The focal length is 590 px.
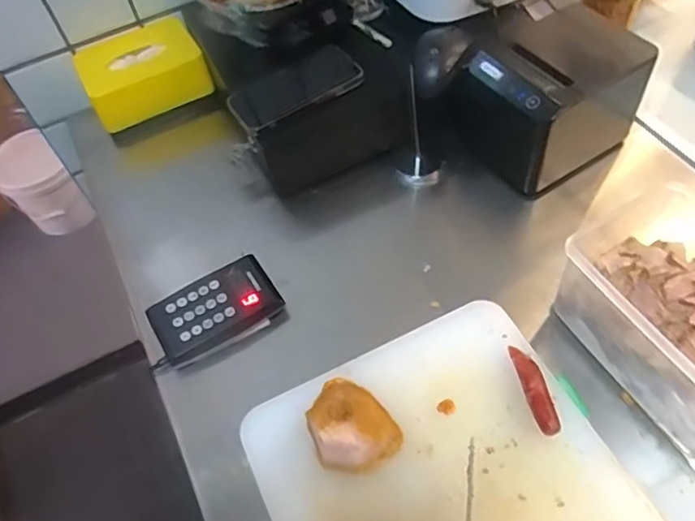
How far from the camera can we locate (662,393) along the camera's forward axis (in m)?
0.489

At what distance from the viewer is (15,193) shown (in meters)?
2.143

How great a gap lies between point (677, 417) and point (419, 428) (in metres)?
0.211

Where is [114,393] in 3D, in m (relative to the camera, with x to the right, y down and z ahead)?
(-0.594, 0.339, 1.509)

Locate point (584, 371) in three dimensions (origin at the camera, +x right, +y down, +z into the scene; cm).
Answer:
(22.9, 10.7, 56.9)

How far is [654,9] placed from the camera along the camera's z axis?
2.812 ft

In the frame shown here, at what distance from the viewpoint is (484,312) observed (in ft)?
1.883

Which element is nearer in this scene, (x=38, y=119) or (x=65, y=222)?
(x=38, y=119)

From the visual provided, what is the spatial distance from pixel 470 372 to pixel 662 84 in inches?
19.84

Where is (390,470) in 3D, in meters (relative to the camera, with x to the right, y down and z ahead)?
(0.037, 0.179, 0.504)

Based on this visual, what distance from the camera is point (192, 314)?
2.027ft

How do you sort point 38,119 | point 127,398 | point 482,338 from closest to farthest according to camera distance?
point 482,338
point 38,119
point 127,398

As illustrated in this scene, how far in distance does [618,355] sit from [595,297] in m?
0.054

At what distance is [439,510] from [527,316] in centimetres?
22.3

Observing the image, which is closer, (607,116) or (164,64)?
(607,116)

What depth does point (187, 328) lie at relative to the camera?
60.3cm

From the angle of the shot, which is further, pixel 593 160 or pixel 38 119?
pixel 38 119

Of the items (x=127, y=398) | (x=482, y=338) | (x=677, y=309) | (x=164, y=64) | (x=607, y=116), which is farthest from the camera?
(x=127, y=398)

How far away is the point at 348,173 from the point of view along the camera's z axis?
28.68 inches

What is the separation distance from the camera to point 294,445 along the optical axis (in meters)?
0.516

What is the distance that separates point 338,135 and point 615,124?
31.7cm

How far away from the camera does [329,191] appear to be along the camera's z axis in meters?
0.731

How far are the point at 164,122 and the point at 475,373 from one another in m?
0.579
